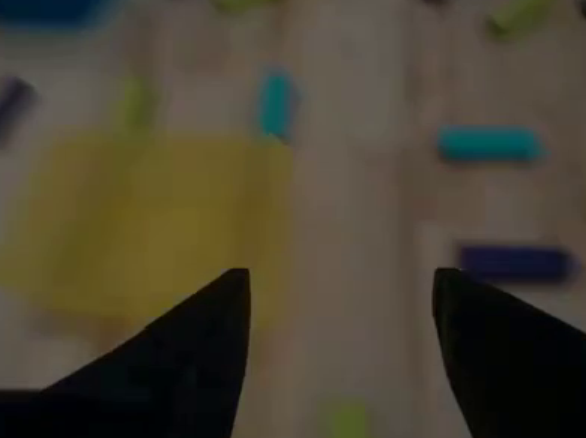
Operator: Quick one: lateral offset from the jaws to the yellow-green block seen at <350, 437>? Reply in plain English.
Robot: Approximately 2.2 centimetres right.
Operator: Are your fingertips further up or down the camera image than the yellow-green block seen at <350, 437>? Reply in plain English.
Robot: The fingertips are further up in the camera image.
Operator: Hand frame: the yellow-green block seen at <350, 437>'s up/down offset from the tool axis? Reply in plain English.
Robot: It's 17.1 centimetres down.
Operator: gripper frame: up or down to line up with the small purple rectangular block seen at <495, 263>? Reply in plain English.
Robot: Move the gripper down.
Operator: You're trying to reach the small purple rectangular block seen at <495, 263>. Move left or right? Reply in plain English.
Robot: I'd say right.
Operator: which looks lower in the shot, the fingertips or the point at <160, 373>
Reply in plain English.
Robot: The point at <160, 373> is lower in the shot.
